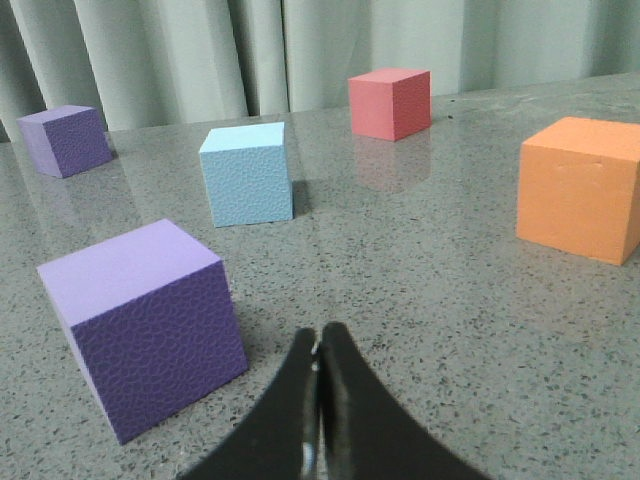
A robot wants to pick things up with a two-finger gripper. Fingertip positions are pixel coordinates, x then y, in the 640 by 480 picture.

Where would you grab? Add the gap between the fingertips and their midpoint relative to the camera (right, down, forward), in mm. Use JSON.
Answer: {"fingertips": [[36, 364], [233, 280]], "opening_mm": 90, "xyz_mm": [-79, 41, 225]}

